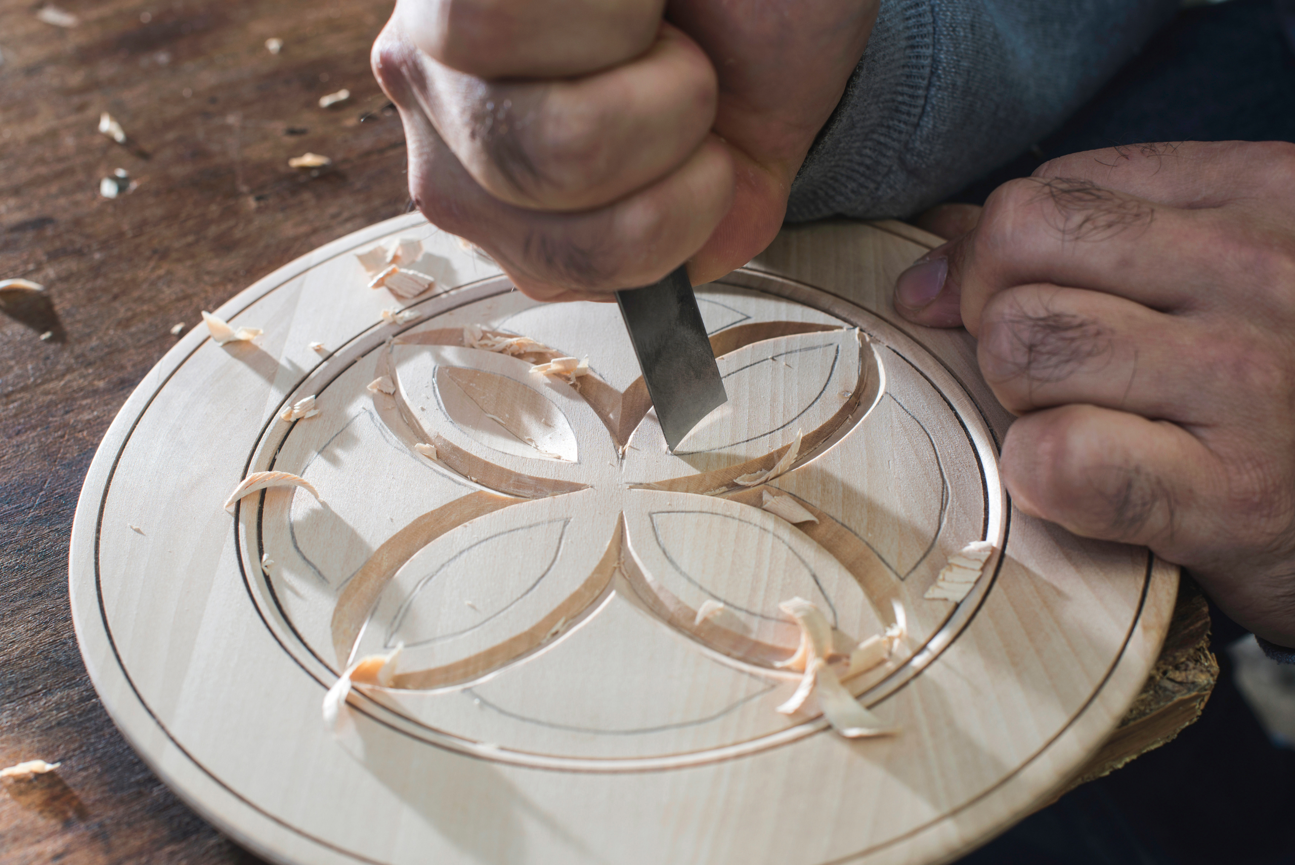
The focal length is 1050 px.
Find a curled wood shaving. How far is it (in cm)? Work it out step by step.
Pixel: (825, 676)
Opposite edges: (787, 601), (855, 737)
Apparent span = √((855 − 787)² + (737 − 601)²) = 152 px
Actual span ≈ 2.4 cm
Distance = focal length × actual span ÷ apparent span = 1050 × 2.4 ÷ 152 = 16.6 cm
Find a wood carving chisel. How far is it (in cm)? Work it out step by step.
Pixel: (674, 353)
Opposite edges: (655, 284), (690, 430)
Apparent span = √((690 − 655)² + (430 − 284)²) = 150 px
Actual span ≈ 2.8 cm
Distance = focal length × actual span ÷ apparent span = 1050 × 2.8 ÷ 150 = 19.6 cm
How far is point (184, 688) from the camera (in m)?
0.17
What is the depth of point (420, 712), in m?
0.17
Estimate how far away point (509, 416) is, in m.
0.21
